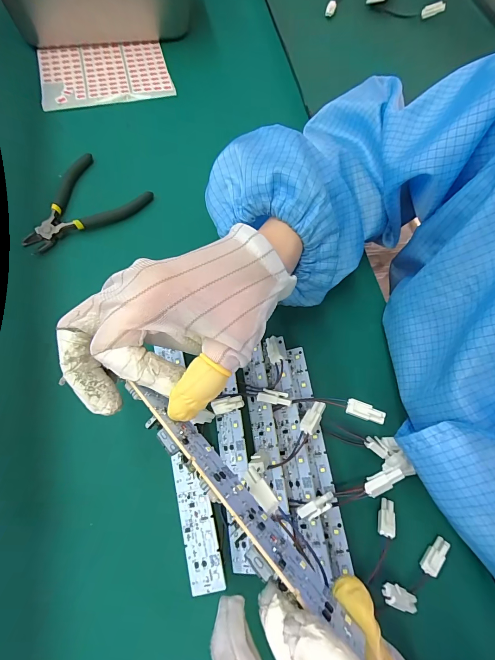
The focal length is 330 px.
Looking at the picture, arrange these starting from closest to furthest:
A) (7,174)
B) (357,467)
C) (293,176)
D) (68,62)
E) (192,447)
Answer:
1. (192,447)
2. (293,176)
3. (357,467)
4. (7,174)
5. (68,62)

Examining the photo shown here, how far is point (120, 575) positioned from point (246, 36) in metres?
0.717

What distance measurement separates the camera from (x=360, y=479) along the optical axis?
0.838 ft

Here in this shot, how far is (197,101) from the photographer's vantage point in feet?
1.372

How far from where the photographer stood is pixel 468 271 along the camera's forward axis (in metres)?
0.216

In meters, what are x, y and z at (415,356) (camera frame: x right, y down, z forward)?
(0.127, 0.020, 0.248)

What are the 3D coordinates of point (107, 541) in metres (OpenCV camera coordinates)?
(-0.169, 0.256, 0.395)

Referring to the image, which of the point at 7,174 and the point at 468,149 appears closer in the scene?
the point at 468,149

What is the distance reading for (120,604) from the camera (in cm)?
35.7

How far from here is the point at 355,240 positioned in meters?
0.264

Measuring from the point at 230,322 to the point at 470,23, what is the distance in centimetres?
58.8

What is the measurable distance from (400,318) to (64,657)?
431 mm

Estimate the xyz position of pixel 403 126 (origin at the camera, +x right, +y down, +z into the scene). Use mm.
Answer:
(120, -156, 250)

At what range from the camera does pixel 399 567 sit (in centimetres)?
23.9

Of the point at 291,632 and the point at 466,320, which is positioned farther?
the point at 466,320

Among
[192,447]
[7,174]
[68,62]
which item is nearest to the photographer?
[192,447]

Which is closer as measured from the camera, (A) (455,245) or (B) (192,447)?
(B) (192,447)

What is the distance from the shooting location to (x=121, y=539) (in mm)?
402

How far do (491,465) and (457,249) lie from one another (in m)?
0.133

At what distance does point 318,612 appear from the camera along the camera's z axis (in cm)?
12.0

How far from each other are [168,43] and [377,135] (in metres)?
0.340

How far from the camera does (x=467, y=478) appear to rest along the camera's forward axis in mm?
192

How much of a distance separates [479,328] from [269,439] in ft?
0.506
